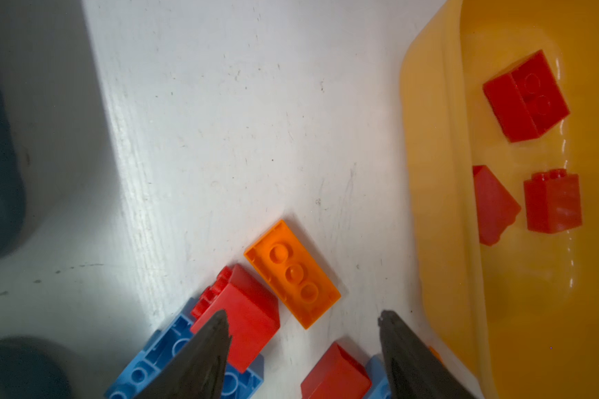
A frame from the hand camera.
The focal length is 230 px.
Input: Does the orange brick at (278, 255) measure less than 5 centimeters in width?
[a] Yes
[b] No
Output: [a] Yes
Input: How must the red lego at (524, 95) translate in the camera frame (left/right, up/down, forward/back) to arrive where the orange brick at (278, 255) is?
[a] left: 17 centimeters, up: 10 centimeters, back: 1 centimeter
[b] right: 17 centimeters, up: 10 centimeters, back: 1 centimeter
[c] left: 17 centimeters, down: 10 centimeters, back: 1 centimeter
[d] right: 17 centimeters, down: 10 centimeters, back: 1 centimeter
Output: [c] left: 17 centimeters, down: 10 centimeters, back: 1 centimeter
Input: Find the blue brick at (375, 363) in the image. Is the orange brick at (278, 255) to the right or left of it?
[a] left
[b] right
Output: [a] left
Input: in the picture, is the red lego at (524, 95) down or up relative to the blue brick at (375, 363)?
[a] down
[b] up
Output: [b] up
